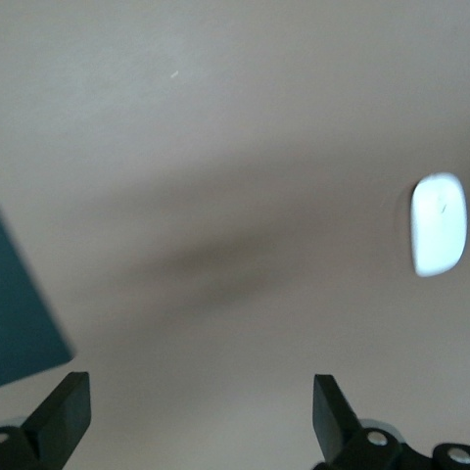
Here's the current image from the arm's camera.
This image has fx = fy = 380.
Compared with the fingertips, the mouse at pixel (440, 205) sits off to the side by 25 cm to the right.
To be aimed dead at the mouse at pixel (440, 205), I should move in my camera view up.
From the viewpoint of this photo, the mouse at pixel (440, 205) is 41 cm away.
